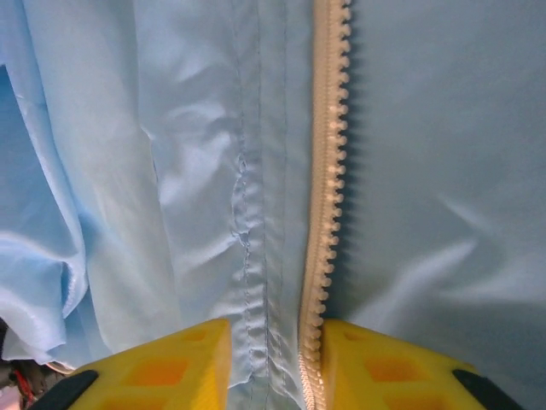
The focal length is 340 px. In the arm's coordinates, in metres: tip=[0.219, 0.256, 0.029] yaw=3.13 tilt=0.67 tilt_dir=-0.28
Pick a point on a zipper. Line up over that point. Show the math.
Zipper: pixel (330, 13)
Where the gripper would land: (283, 328)
Error right in the image ≈ 0.011 m
Error up in the image ≈ 0.079 m
Image right, in the arm's axes = (cos(yaw), sin(yaw)) = (cos(3.13), sin(3.13)) = (-1.000, 0.012)
Image up, in the arm's axes = (-sin(yaw), cos(yaw)) = (-0.012, -1.000)
Move = error right * image right + error up * image up = 0.011 * (-1.000, 0.012) + 0.079 * (-0.012, -1.000) = (-0.012, -0.079) m
New position = tip + move = (0.219, 0.256) + (-0.012, -0.079) = (0.207, 0.177) m
Distance to move = sqrt((-0.012)^2 + (-0.079)^2) = 0.080 m
Lined up already (within 0.02 m)? 0.080 >= 0.02, so no
